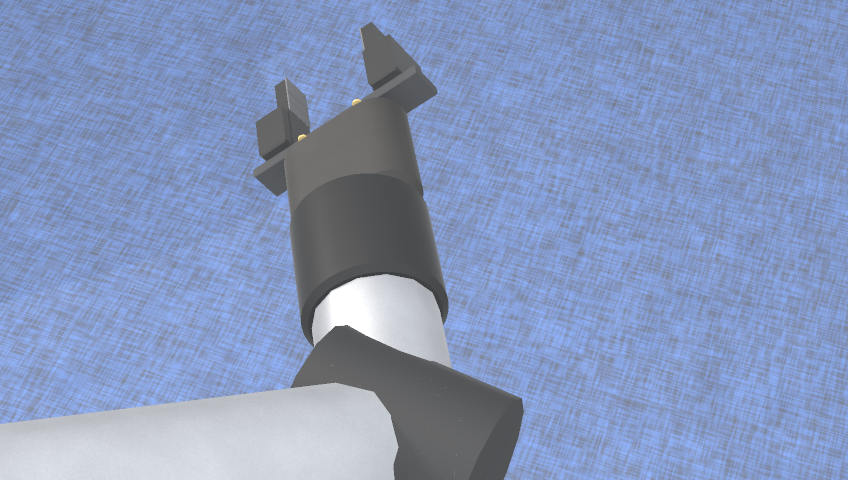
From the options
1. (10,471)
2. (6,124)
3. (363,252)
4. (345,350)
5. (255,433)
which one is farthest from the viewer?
(6,124)

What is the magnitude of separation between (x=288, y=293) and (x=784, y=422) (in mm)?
687

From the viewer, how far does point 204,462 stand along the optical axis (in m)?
0.54

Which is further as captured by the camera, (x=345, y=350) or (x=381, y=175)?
(x=381, y=175)

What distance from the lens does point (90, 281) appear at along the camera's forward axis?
7.073ft

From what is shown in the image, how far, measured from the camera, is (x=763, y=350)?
82.13 inches

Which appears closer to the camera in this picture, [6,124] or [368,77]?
[368,77]

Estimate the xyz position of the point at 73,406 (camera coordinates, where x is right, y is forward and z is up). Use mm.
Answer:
(-459, 2034, -218)

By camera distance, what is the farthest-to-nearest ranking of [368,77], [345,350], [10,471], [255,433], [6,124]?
[6,124] → [368,77] → [345,350] → [255,433] → [10,471]

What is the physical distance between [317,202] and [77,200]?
5.264ft

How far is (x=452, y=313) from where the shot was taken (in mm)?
2123

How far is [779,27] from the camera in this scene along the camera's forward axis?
2.45 metres

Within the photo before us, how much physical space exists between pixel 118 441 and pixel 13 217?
5.797ft

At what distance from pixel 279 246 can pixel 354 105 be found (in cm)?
144.7

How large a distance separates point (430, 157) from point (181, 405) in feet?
5.71

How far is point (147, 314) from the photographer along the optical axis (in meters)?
2.12

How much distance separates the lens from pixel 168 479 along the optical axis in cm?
53.2

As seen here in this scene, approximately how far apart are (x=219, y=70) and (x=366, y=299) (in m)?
1.79

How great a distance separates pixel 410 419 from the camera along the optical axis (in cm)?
60.5

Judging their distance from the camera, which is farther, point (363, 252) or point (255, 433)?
point (363, 252)

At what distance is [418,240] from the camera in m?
0.69

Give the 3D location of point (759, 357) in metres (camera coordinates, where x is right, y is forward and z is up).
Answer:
(0.449, 2.079, -0.157)

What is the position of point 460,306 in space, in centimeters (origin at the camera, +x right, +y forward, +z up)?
(5.0, 213.0, -9.1)
